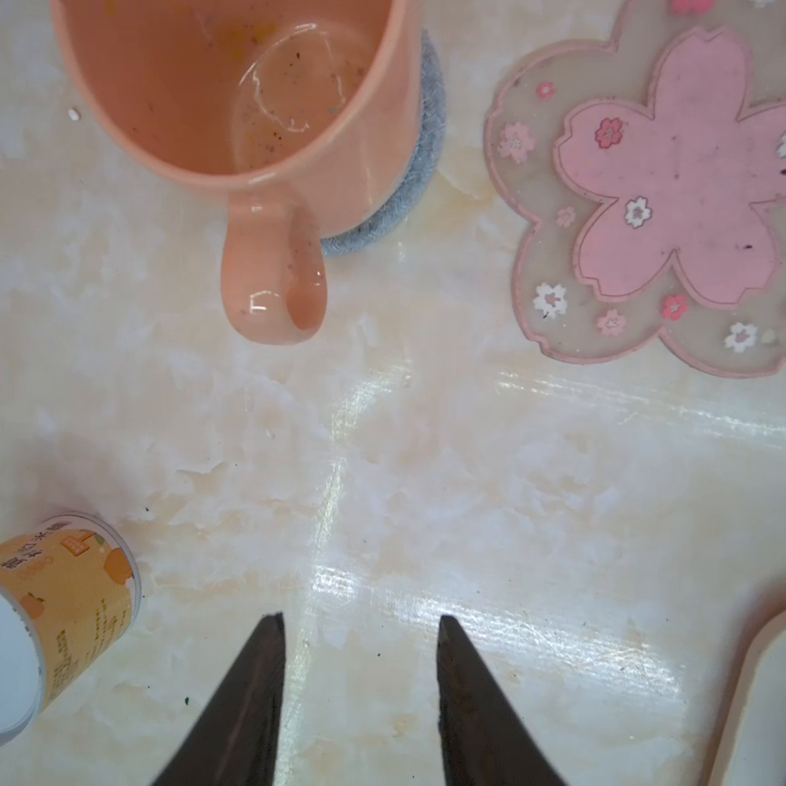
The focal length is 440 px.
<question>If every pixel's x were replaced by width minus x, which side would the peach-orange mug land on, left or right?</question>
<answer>right</answer>
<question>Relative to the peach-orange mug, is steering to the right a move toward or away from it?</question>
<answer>away from</answer>
